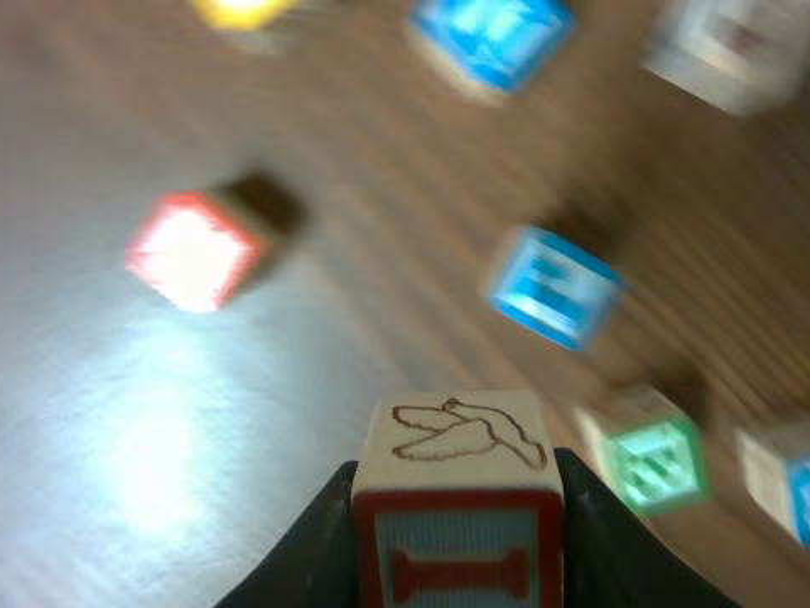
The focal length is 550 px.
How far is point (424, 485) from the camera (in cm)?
7.5
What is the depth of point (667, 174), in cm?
19.9
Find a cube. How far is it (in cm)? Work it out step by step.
Pixel: (552, 286)
Endpoints: (529, 327), (574, 246)
Size in pixels = √((574 − 529)² + (327 − 246)²) = 93 px
Actual size ≈ 2.9 cm
Depth = focal length × actual size / size in pixels = 550 × 2.9 / 93 = 17.2 cm
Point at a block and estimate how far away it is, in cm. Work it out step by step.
Pixel: (458, 505)
Endpoints: (351, 499), (562, 499)
Size in pixels = 562 − 351 = 211 px
Actual size ≈ 2.9 cm
Depth = focal length × actual size / size in pixels = 550 × 2.9 / 211 = 7.6 cm
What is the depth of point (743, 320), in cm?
21.0
